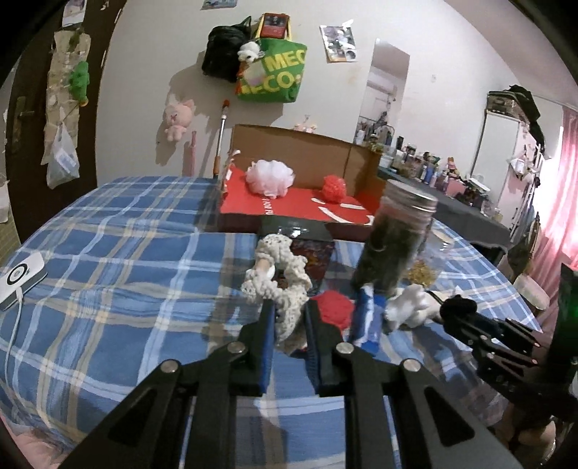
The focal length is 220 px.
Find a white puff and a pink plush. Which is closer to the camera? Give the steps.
White puff: pixel (270, 177), depth ≈ 40.6 cm
Pink plush: pixel (177, 119), depth ≈ 94.1 cm
Compare the depths: 40.6 < 94.1
Closer to the camera: white puff
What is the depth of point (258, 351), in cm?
7.4
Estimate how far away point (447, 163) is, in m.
1.419
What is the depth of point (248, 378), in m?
0.063
